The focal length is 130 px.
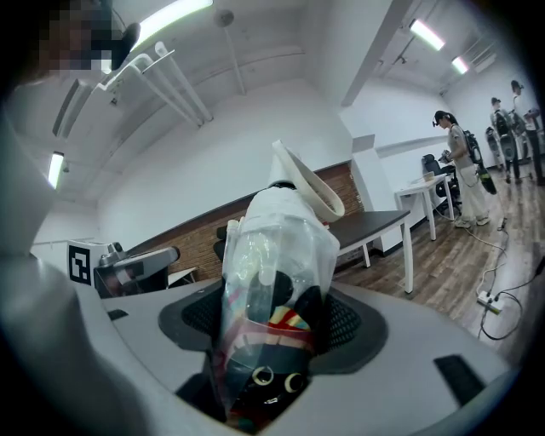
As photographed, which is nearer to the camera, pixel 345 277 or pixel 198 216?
pixel 345 277

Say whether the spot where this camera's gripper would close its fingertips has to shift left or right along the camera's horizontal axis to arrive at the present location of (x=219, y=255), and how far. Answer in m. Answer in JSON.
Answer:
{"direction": "left", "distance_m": 0.585}

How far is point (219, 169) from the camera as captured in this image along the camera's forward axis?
1.612 m

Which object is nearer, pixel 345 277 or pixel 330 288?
pixel 330 288

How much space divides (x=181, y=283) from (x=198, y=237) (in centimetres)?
74.8

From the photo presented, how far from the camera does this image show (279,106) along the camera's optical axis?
61.37 inches

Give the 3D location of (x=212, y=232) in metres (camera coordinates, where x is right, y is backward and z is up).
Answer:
(-0.850, -1.752, -0.228)

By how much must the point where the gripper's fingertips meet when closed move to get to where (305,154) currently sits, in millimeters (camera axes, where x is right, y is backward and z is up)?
(444, -1428, 849)

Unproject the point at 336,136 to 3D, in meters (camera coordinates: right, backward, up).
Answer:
(0.903, -1.498, 1.101)

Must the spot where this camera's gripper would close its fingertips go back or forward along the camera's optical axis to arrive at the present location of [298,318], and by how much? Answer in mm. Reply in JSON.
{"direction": "back", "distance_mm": 38}

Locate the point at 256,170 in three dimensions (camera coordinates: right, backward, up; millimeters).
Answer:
(-187, -1580, 581)

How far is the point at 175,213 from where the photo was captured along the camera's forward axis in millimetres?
1657

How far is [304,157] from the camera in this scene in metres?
1.536

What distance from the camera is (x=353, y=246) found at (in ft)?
2.428

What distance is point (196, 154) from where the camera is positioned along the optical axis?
1634 millimetres

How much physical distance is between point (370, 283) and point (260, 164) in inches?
76.04

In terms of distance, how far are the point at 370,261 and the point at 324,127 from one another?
1.983 metres

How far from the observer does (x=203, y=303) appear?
6.8cm

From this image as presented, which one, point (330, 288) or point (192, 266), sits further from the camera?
point (192, 266)

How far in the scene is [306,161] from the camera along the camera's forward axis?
1.534 m

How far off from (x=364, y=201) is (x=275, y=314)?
77.85 inches

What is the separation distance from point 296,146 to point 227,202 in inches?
45.73

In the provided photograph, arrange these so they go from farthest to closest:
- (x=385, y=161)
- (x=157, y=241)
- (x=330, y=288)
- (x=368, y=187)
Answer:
(x=157, y=241) → (x=385, y=161) → (x=368, y=187) → (x=330, y=288)

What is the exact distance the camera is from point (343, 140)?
4.748ft

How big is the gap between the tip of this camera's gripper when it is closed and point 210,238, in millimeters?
1883

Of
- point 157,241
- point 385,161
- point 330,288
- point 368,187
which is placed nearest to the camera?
point 330,288

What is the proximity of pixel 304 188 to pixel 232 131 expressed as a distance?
2.002 meters
